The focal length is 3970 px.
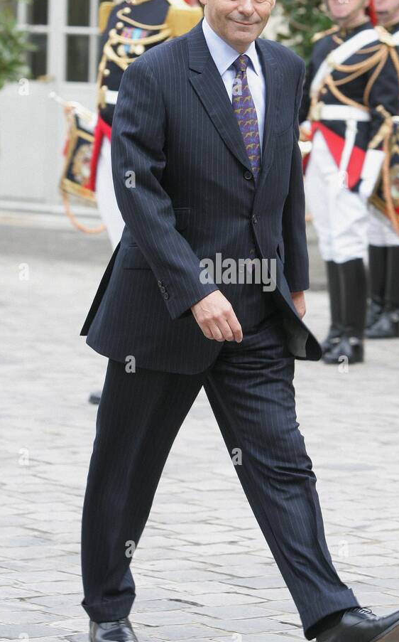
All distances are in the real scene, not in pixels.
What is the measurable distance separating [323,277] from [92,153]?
10453 mm

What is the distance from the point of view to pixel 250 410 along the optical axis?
349 inches

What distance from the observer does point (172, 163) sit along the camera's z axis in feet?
29.0

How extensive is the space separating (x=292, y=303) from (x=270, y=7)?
2.23 feet

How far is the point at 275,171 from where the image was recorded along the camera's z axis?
29.3ft

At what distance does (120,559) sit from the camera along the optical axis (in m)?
9.27

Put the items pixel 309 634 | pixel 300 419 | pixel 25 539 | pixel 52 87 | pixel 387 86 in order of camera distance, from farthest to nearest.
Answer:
pixel 52 87, pixel 387 86, pixel 300 419, pixel 25 539, pixel 309 634

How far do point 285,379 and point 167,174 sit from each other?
0.55m

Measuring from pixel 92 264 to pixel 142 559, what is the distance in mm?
16204

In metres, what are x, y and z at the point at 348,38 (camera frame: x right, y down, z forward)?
(0.75, -1.43, 20.00)

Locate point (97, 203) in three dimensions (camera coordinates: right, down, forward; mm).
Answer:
(-428, -492, 16659)

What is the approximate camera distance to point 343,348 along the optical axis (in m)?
19.6

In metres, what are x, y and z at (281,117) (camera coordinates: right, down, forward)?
(0.19, -0.46, 8.98)

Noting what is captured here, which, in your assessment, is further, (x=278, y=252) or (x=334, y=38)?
(x=334, y=38)

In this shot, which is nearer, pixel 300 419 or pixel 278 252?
pixel 278 252

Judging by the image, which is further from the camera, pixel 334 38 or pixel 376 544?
pixel 334 38

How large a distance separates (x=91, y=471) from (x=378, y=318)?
41.7ft

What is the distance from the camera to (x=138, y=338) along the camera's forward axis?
8.98 metres

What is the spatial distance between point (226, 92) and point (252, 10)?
225mm

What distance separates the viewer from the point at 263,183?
8.84m

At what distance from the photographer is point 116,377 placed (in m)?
9.12

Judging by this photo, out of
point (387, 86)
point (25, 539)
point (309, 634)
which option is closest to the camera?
point (309, 634)

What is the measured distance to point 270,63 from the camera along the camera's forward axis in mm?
9051
